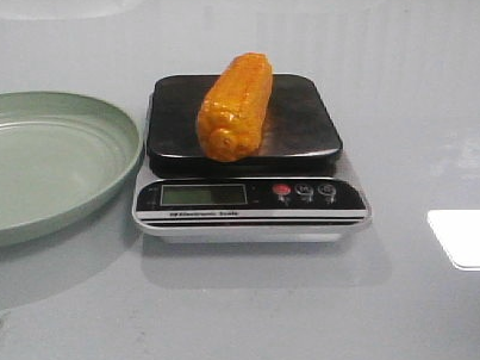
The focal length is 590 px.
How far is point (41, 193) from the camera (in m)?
0.409
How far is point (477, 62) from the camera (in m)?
0.663
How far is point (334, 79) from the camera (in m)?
0.617
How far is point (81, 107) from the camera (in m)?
0.499
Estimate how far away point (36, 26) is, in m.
0.801
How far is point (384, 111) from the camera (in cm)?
54.6
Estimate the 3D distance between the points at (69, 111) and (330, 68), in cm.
29.6
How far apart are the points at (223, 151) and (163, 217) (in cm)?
5.4
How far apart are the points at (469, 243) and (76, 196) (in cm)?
26.0
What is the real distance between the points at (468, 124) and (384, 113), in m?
0.073
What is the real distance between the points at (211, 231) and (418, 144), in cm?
23.2
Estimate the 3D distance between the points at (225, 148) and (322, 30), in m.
0.447
